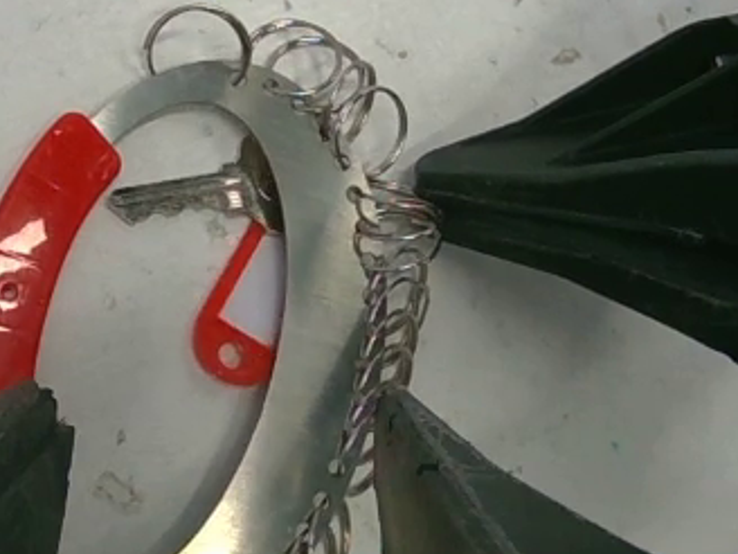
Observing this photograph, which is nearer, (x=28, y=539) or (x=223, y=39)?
(x=28, y=539)

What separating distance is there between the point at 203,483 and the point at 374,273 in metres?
0.066

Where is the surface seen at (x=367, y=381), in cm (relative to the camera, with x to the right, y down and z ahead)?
(-0.1, 2.5, 23.7)

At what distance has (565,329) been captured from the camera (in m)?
0.276

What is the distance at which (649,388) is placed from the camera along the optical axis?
29.0 cm

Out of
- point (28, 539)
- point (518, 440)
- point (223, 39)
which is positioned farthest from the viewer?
point (518, 440)

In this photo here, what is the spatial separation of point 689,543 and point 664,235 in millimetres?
123

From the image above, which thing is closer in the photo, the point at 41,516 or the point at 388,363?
the point at 41,516

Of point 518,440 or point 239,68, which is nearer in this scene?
point 239,68

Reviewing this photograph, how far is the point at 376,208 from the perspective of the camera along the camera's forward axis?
24.4 centimetres

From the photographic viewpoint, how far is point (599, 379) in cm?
28.1

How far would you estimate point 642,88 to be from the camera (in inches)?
9.43

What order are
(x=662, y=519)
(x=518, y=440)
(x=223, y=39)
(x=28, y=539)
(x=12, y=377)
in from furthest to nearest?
(x=662, y=519) > (x=518, y=440) > (x=223, y=39) > (x=12, y=377) > (x=28, y=539)

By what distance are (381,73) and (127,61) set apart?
6.8cm

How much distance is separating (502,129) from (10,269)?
0.122 m

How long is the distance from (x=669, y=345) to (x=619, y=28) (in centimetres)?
9.4

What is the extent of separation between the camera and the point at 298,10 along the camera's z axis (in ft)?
0.788

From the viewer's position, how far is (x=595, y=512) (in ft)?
0.901

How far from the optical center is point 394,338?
0.243 metres

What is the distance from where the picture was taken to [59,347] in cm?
20.0

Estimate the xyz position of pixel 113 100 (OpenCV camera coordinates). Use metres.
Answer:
(-0.057, -0.039, 0.212)

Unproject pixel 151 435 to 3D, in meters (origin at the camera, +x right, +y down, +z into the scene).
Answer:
(-0.048, 0.035, 0.209)

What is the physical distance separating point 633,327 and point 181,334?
13.8cm
